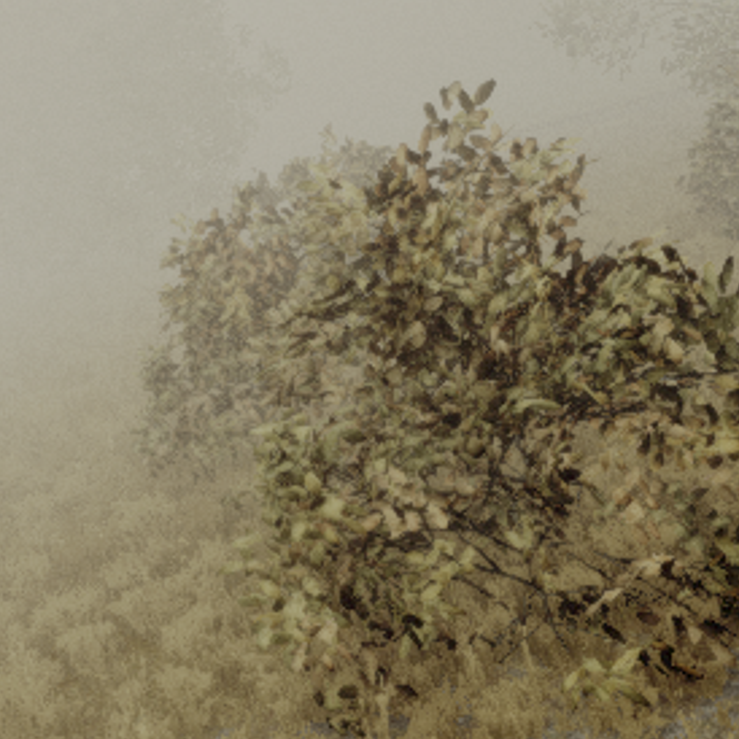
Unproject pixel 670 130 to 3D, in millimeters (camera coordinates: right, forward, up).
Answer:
(9945, 29705, 8130)

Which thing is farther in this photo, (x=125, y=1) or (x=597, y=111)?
(x=597, y=111)

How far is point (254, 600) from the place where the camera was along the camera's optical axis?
5076 mm

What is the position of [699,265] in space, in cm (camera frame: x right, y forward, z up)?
(492, 1355, 162)

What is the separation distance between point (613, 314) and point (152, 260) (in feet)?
106

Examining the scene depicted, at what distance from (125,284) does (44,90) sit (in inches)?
451

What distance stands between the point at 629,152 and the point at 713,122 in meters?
11.5

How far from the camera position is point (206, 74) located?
33159 mm

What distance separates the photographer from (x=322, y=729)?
597 cm

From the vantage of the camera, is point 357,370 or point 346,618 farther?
point 357,370

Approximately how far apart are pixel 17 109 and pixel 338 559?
29867mm

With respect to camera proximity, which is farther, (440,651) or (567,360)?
(440,651)

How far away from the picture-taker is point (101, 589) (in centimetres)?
845

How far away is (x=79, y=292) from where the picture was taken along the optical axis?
2811 centimetres

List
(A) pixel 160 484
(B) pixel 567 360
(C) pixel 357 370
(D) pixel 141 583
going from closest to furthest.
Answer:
(B) pixel 567 360
(D) pixel 141 583
(A) pixel 160 484
(C) pixel 357 370

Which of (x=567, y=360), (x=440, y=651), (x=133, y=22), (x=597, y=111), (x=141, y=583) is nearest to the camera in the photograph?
(x=567, y=360)

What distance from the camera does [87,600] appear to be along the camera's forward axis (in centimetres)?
779

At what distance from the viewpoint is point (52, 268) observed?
1354 inches

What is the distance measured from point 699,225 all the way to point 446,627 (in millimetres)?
11886

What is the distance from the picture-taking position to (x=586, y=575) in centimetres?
627

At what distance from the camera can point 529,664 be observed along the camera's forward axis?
575 cm
